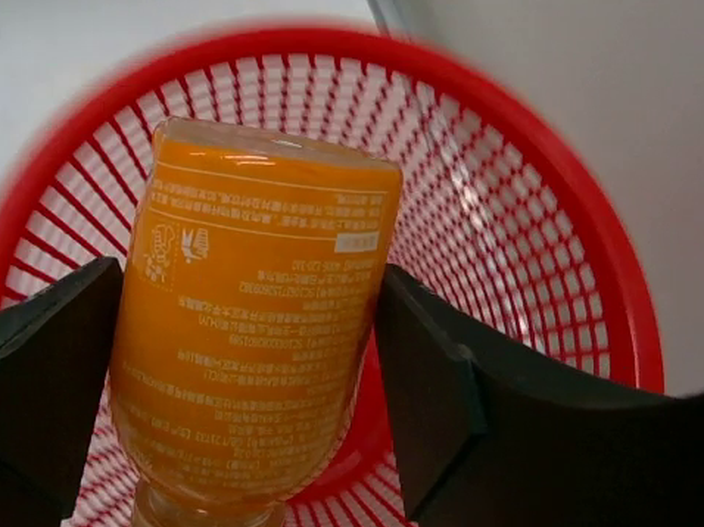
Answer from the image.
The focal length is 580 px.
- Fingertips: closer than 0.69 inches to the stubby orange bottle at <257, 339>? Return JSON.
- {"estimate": false}
